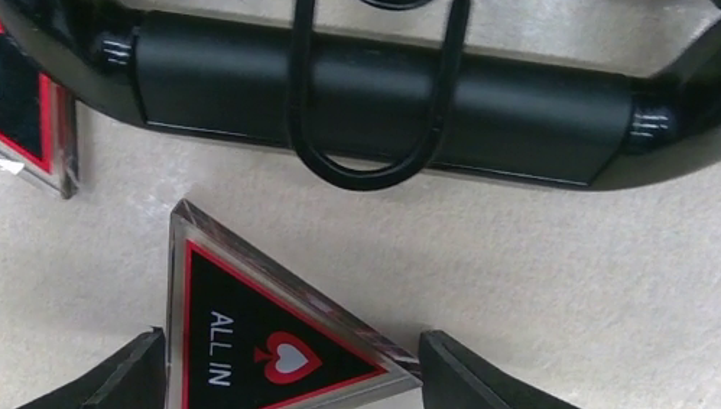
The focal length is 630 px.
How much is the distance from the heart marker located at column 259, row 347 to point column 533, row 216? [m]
0.069 m
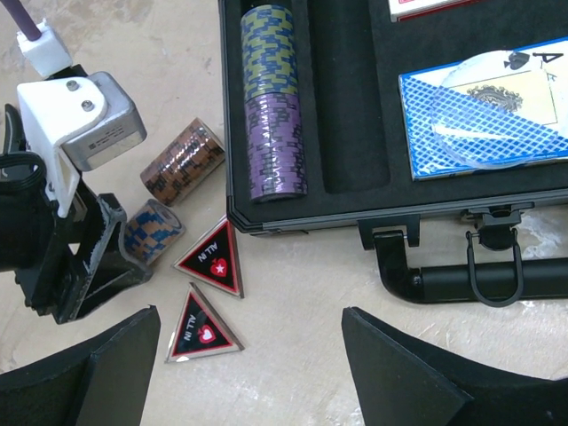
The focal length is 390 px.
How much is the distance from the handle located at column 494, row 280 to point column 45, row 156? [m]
0.269 m
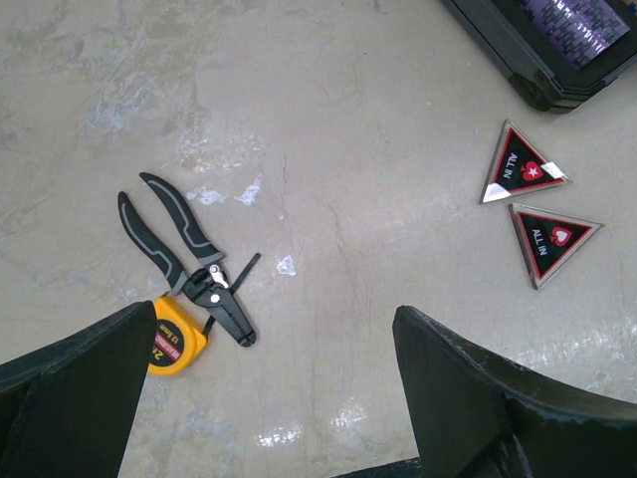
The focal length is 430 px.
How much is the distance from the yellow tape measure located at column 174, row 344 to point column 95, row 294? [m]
0.096 m
